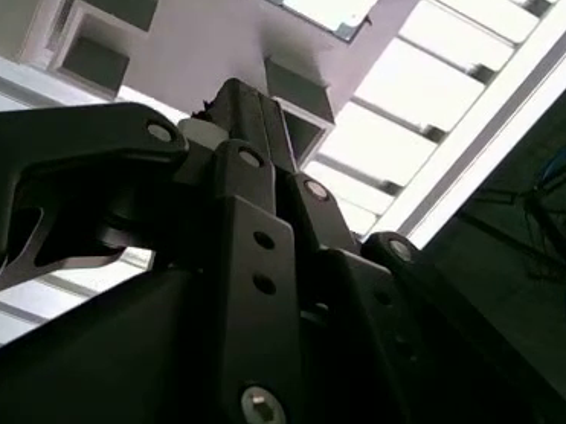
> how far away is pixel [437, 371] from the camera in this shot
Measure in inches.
3.6
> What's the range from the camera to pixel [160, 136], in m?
0.114
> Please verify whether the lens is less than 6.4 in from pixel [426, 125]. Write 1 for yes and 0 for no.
0
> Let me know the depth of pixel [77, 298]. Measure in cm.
39.0
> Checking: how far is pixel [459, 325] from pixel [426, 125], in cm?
23.7
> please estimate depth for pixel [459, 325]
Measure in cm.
11.3
